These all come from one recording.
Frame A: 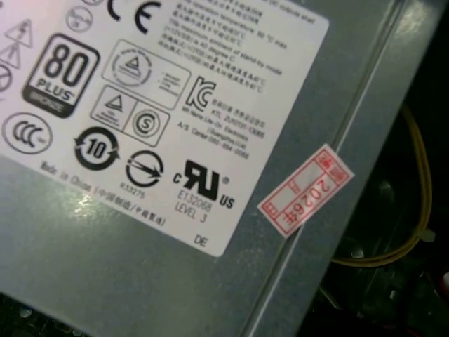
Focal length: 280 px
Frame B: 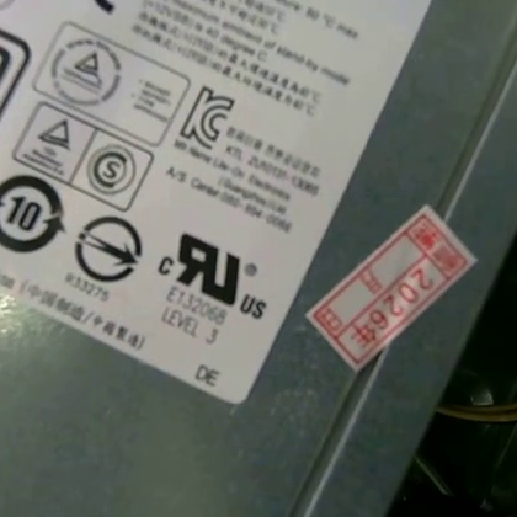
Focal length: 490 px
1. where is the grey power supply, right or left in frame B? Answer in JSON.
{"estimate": "right"}
